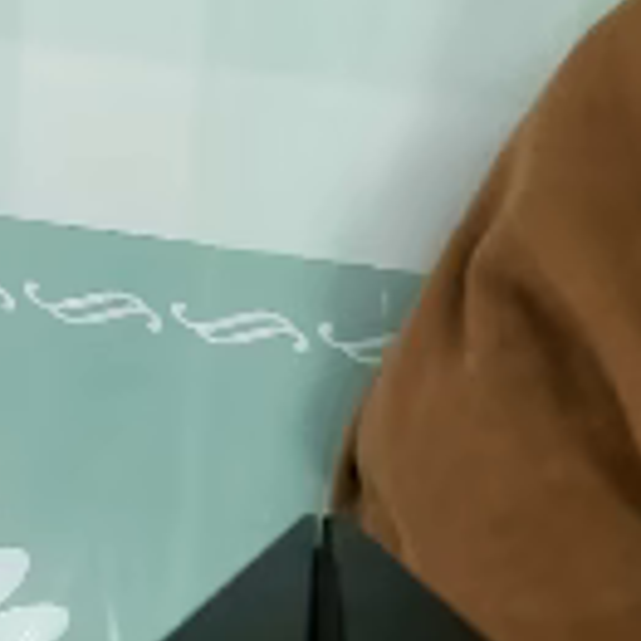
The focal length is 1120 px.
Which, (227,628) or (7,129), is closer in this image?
(227,628)

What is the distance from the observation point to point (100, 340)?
284 millimetres

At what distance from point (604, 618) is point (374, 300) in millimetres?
92

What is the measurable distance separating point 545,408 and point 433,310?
0.032m

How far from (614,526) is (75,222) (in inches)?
5.67

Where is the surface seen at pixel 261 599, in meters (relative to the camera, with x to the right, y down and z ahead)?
(-0.008, 0.039, 0.154)

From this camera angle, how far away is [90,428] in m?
0.292

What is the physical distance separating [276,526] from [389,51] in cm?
12.6

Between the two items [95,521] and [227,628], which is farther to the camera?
[95,521]

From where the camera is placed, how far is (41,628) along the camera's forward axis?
31.2 centimetres

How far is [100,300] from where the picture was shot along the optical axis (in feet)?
0.920

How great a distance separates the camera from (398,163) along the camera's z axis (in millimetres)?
266

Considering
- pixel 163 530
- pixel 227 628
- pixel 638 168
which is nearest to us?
pixel 227 628

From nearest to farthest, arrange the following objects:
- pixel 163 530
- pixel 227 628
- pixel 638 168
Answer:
pixel 227 628 < pixel 638 168 < pixel 163 530

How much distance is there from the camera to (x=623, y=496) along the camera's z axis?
0.754 feet

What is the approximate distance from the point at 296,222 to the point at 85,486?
0.303ft

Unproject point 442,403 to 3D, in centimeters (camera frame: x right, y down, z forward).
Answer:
(2.6, 1.7, 23.5)

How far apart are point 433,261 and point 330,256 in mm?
25

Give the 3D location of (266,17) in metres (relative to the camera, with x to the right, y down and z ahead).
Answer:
(-0.012, -0.069, 0.255)

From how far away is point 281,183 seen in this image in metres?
0.269

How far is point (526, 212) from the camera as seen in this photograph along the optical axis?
0.219 metres

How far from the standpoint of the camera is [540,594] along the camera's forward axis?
23.6 cm

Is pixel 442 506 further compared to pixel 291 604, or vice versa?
pixel 442 506
